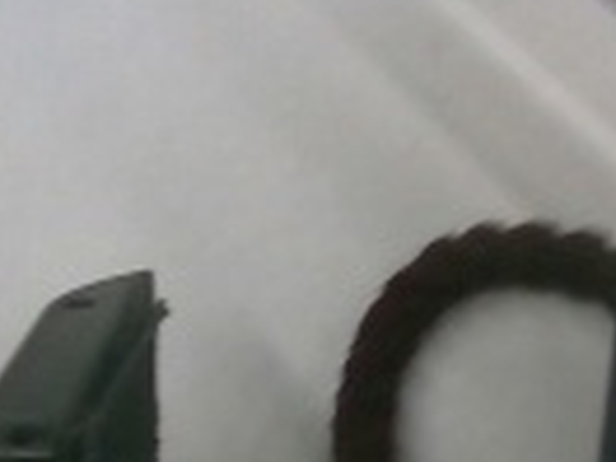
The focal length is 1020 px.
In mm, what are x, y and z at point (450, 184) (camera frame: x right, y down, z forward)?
(21, -7, 154)

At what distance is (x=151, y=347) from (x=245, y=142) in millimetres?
69

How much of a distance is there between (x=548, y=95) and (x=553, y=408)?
0.172 feet

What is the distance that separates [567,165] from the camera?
6.10 inches

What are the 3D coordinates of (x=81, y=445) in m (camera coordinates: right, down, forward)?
(-0.016, 0.015, 0.072)

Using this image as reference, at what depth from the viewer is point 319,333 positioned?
14.2 centimetres

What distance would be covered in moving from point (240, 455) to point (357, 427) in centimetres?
1.7

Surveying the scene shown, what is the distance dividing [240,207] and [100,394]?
0.077m

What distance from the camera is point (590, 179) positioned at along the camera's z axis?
0.154m

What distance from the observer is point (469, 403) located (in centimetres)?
13.6

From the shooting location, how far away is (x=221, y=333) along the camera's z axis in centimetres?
14.3

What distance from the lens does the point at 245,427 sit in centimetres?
13.5

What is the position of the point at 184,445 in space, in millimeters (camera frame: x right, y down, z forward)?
(-17, 29, 134)

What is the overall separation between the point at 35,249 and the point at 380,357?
0.054m

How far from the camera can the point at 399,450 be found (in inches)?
5.22

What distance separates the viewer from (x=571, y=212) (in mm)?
151

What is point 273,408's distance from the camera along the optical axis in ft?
0.449

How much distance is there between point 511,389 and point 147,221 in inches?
2.31
